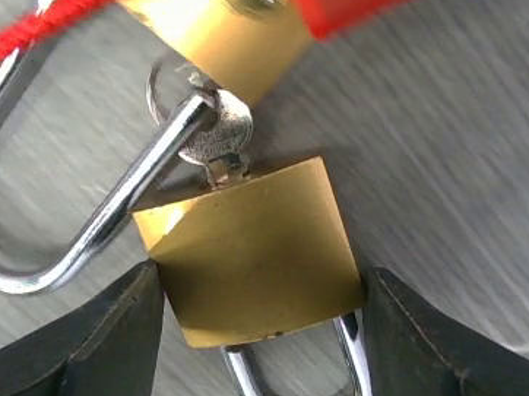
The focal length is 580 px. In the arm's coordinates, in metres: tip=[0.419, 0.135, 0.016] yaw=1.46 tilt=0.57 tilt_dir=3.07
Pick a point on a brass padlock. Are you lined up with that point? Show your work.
Brass padlock: pixel (222, 8)
Where the gripper would land: (262, 277)
Error right in the image ≈ -0.007 m
Error up in the image ≈ 0.066 m
Image right, in the arm's axes = (cos(yaw), sin(yaw)) = (cos(1.46), sin(1.46)) = (0.111, 0.994)
Image up, in the arm's axes = (-sin(yaw), cos(yaw)) = (-0.994, 0.111)
Move = error right * image right + error up * image up = -0.007 * (0.111, 0.994) + 0.066 * (-0.994, 0.111) = (-0.066, 0.000) m
Goal = tip + move = (0.419, 0.135) + (-0.066, 0.000) = (0.353, 0.135) m
Distance to move = sqrt((-0.066)^2 + 0.000^2) = 0.066 m
Lined up (within 0.02 m)? 0.066 >= 0.02, so no
